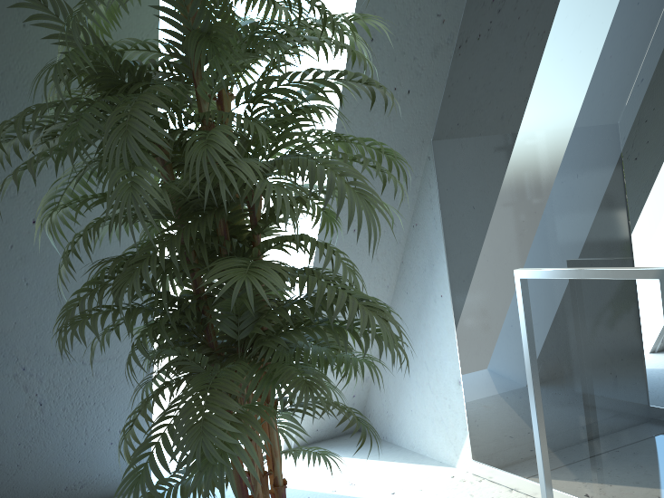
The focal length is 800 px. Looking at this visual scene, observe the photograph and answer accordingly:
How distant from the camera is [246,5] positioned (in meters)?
2.08

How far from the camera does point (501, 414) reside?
3021 millimetres

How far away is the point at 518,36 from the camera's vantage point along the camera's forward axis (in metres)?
2.66

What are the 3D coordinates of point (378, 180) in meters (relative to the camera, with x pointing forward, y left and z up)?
(3.21, -0.18, 0.27)

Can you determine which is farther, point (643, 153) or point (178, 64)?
point (643, 153)

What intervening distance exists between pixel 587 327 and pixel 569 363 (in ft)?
0.54

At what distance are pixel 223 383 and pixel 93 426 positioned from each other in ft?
6.33

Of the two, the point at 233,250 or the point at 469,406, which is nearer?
the point at 233,250

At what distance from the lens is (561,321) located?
2.65 metres

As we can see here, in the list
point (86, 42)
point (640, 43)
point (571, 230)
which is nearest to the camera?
point (86, 42)

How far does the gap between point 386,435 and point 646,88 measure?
224cm

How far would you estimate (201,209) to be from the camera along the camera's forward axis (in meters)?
1.85

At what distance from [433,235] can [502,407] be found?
744 mm

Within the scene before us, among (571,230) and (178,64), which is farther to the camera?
(571,230)

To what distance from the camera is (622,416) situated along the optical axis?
2.45 m

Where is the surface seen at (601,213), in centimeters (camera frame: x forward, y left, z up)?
(243, -81, 11)

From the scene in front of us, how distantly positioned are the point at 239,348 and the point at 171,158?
0.49 m

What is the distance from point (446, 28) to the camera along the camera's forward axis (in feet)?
9.60

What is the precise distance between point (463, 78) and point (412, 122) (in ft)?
0.87

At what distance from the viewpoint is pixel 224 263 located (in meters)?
1.59

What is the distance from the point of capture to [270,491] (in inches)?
79.4

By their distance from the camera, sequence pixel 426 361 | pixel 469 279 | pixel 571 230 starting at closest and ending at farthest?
pixel 571 230 < pixel 469 279 < pixel 426 361

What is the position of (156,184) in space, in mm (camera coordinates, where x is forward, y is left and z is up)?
(1565, 340, 125)
